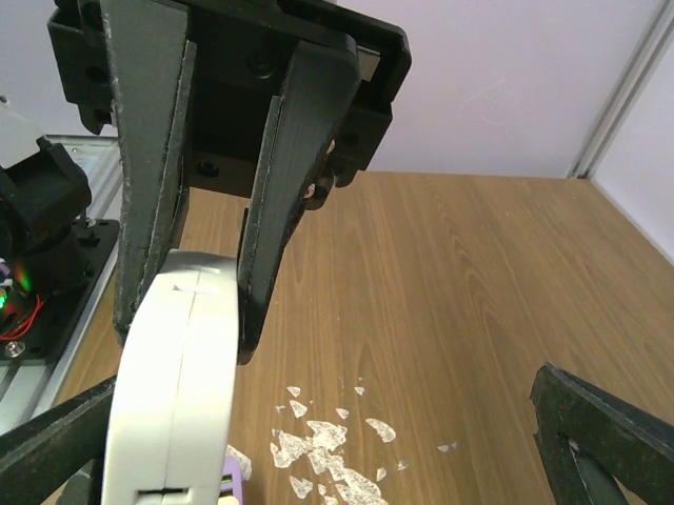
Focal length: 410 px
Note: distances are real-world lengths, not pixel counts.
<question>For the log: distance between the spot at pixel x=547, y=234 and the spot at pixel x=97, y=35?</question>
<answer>584 millimeters</answer>
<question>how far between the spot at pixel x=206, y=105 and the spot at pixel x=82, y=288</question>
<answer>371 millimeters</answer>
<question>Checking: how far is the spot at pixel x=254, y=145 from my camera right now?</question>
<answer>144 millimeters</answer>
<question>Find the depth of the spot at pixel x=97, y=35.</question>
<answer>111 millimeters</answer>
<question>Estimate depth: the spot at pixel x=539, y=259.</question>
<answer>529 millimeters</answer>
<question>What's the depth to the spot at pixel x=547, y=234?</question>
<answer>572 millimeters</answer>
